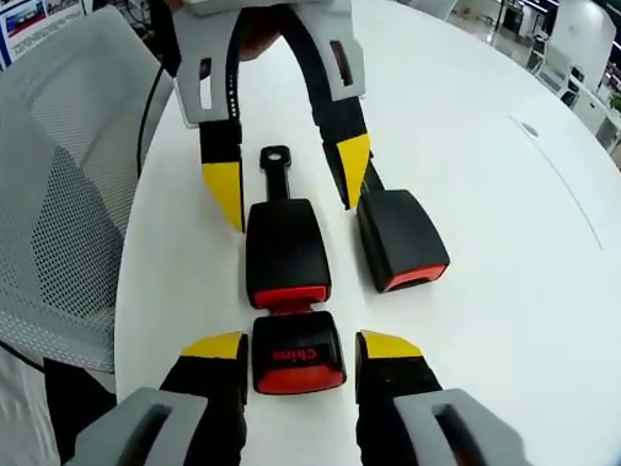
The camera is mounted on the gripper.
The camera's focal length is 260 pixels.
The camera sees pixel (122, 106) at a depth of 10.0 inches.
Pixel (290, 92) lies at roughly 13.0 inches from the camera.
From the look of it, pixel (277, 389) is 4.8 inches from the camera.
The depth of pixel (471, 49) minus the depth of pixel (148, 365) comes out to 17.7 inches.
From where the picture was taken, pixel (244, 21) is about 3.9 inches away.
Seen from the camera, pixel (331, 437) lies at a depth of 5.0 inches.
Measured point to point, pixel (122, 106) and pixel (331, 437) are 16.6 inches apart.
The estimated distance from pixel (277, 389) to pixel (148, 365) is 3.8 inches.
